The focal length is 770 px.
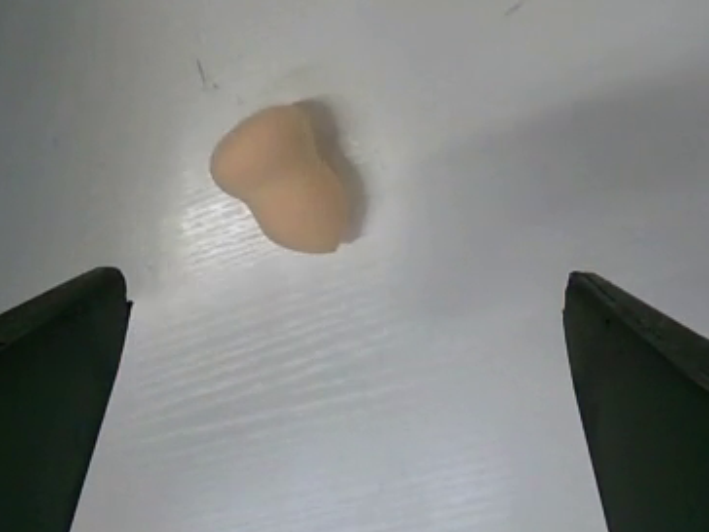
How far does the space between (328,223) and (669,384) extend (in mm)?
194

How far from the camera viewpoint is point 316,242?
283 mm

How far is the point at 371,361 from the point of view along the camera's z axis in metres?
0.304

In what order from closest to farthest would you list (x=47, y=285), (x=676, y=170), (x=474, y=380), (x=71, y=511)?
(x=71, y=511)
(x=676, y=170)
(x=474, y=380)
(x=47, y=285)

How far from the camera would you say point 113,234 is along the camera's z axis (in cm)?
31.5

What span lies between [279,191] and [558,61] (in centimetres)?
11.1

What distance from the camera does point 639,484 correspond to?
109mm

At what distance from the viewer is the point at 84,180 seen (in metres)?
0.313

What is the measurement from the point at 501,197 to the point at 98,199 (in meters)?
0.162

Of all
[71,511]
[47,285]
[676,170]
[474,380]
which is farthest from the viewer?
[47,285]

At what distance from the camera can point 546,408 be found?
0.964 feet

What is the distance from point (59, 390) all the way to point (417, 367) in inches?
7.57

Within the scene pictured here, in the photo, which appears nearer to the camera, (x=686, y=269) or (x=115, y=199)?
(x=686, y=269)

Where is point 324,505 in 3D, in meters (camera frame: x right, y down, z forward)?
(-0.012, 0.096, 0.319)

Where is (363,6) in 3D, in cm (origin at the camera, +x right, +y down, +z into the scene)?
(0.3, -9.7, 27.9)

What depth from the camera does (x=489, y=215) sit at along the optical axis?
0.285m

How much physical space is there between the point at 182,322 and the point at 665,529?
9.55 inches

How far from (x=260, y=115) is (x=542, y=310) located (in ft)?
0.415

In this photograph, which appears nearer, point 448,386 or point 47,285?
point 448,386

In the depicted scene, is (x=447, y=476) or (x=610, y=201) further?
(x=447, y=476)

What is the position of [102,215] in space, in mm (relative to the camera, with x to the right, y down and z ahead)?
(-103, -21, 315)

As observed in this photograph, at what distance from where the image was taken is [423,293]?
0.295 metres

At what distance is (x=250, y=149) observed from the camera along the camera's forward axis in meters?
0.266
